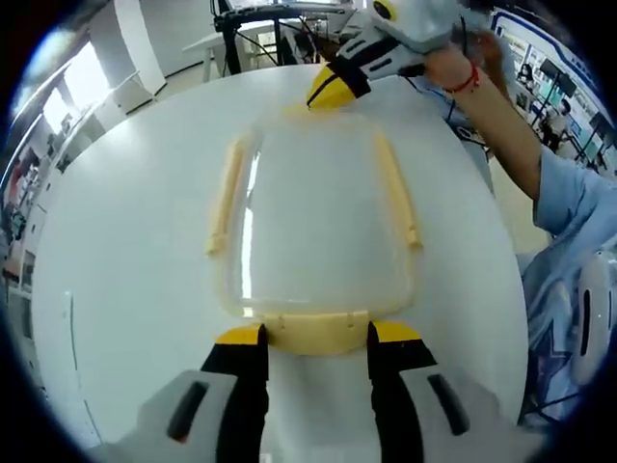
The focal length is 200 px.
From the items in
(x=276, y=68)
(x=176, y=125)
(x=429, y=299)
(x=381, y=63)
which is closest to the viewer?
(x=429, y=299)

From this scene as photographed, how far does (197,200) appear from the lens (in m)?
0.16

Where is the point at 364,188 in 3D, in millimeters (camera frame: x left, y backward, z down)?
(-42, -162, -35)

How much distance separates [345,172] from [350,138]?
48 mm

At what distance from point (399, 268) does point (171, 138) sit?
0.31m

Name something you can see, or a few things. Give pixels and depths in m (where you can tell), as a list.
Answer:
- storage box [317, 207]: 0.154 m
- white table [124, 289]

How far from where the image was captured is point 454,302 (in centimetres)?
11.9

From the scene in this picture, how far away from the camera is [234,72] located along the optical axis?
0.46 m

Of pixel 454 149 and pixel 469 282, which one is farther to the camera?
pixel 454 149

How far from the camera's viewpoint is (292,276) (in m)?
0.13

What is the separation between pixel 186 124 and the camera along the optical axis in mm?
222

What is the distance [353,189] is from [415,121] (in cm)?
15.2

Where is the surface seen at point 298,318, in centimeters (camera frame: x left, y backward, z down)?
(0.9, -10.6, 4.9)

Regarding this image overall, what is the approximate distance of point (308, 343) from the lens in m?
0.10

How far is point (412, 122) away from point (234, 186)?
0.22 m

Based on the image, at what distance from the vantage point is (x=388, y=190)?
0.527 ft

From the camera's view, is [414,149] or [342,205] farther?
[414,149]

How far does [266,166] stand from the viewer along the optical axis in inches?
6.88
